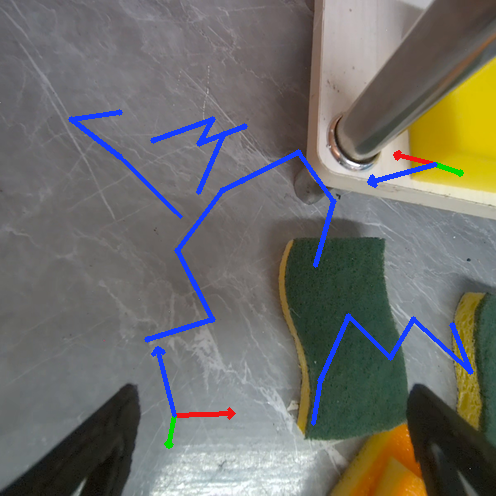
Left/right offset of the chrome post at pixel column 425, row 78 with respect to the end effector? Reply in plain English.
It comes to 2.0 inches right.

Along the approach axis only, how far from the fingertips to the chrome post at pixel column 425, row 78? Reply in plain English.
About 1.7 inches.

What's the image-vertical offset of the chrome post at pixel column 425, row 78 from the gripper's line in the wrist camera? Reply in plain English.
The chrome post at pixel column 425, row 78 is 3.6 inches up.

